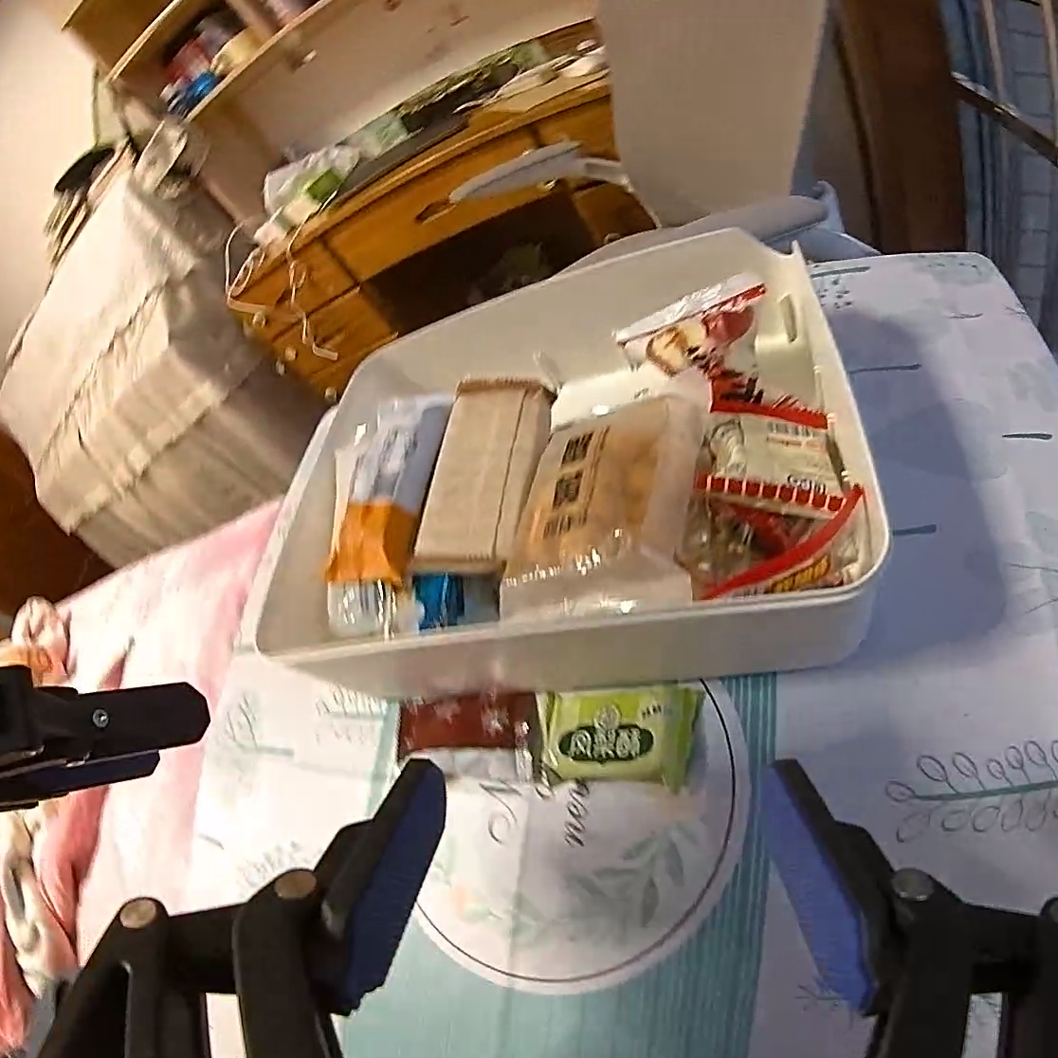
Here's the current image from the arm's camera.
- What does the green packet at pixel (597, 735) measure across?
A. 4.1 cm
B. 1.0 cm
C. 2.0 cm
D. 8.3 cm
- A
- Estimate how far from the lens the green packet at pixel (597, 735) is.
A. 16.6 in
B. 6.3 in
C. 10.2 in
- C
